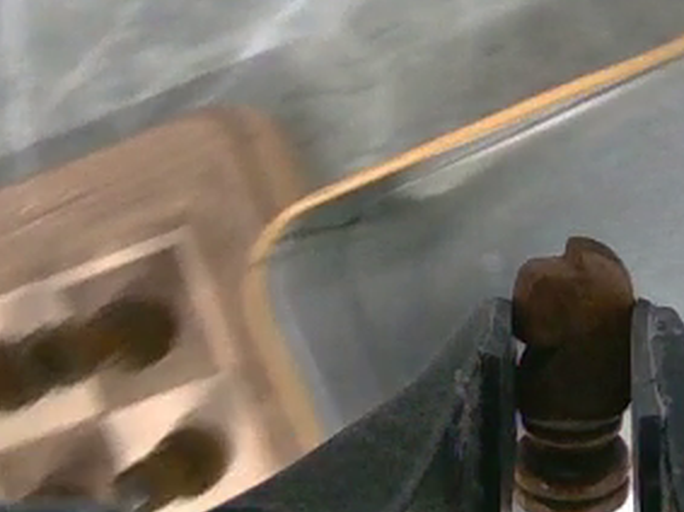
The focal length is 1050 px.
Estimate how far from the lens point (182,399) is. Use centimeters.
It's 25.2 centimeters away.
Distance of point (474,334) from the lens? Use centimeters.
The camera is 13.7 centimeters from point (474,334).
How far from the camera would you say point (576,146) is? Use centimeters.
23.9 centimeters from the camera.
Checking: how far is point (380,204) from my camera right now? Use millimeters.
Roughly 254 millimeters.
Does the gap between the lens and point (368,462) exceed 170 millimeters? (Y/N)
N
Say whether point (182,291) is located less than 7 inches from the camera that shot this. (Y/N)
N
